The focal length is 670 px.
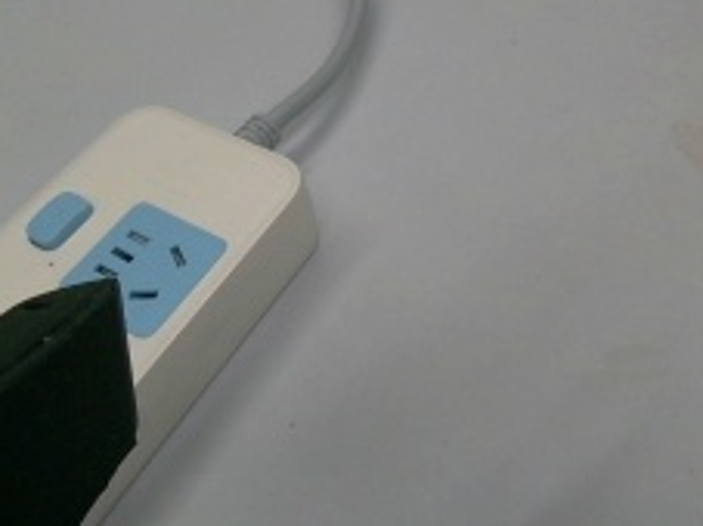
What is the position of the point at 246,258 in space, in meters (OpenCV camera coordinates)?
(-0.027, -0.001, 0.181)

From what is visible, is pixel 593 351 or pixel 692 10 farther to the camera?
pixel 692 10

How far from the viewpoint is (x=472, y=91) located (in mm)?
244

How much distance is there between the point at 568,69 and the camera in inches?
9.58

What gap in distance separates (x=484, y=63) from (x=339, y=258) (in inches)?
3.91

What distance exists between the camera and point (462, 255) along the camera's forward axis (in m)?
0.20

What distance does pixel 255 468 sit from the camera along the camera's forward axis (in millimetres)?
177

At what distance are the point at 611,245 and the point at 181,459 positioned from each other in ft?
0.45

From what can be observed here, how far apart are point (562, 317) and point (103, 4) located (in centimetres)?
24.0

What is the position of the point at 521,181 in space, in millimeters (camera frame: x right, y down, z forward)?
(56, -27, 218)

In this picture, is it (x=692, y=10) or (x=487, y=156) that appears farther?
(x=692, y=10)

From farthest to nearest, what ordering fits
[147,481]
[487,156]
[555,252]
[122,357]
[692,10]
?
1. [692,10]
2. [487,156]
3. [555,252]
4. [147,481]
5. [122,357]

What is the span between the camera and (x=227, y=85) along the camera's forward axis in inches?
10.42

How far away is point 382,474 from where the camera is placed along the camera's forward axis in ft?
0.56

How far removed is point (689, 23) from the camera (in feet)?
0.82

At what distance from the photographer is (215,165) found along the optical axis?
199 mm

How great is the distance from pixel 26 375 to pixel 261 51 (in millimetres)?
222

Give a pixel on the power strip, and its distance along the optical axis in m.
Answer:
[171,252], 0.184 m
